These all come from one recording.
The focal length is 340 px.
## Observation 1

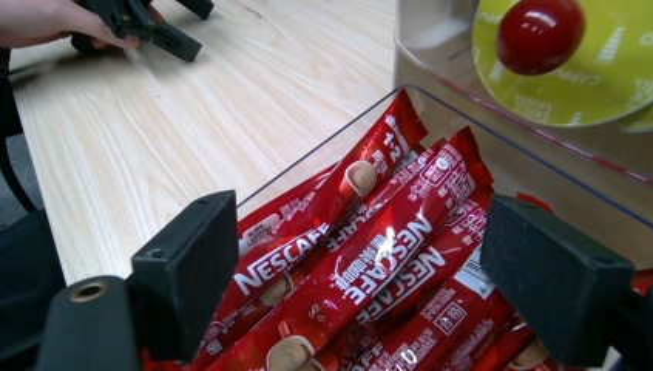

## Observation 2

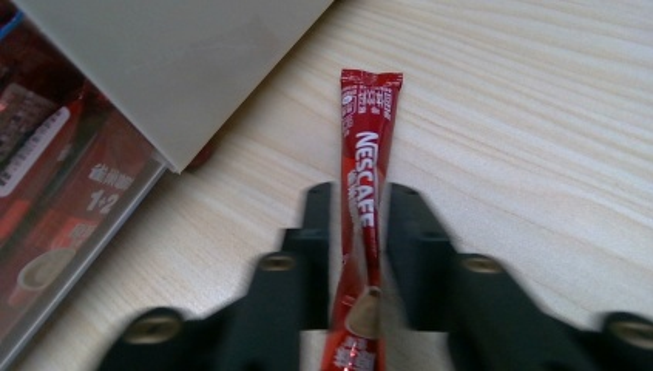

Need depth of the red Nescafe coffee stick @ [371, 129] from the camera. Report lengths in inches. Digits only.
4.4
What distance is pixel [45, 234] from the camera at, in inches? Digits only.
3.5
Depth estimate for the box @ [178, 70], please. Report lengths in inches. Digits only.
3.8
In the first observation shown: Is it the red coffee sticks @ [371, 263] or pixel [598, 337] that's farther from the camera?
red coffee sticks @ [371, 263]
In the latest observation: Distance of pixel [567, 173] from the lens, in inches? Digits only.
5.0
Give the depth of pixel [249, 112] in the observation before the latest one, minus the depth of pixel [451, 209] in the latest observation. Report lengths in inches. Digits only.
6.4
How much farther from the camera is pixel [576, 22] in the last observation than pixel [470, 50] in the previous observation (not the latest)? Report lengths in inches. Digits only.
1.8
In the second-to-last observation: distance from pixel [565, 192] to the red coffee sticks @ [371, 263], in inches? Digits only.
3.0
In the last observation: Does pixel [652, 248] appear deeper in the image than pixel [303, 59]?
no
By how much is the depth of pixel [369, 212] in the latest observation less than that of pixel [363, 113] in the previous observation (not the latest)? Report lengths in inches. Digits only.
7.0
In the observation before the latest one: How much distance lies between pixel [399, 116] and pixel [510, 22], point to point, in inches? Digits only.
3.1
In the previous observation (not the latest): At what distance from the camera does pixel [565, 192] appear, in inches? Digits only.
4.8
